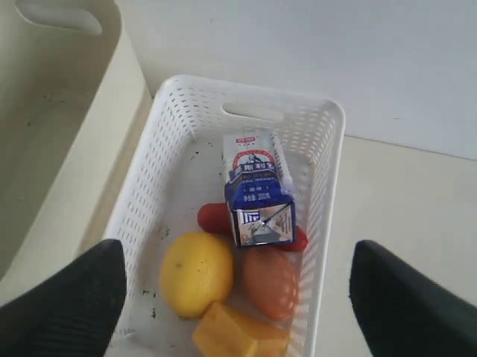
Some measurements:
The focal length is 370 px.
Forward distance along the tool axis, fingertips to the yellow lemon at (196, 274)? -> 4.6 in
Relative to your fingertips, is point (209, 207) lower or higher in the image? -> higher
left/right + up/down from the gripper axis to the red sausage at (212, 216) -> 0.8 in to the left; 2.9 in down
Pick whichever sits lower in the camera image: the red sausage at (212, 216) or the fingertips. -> the fingertips
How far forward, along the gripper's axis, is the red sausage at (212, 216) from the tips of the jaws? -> 6.8 in
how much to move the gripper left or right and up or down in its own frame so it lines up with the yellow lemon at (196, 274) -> 1.1 in to the left; 3.6 in down
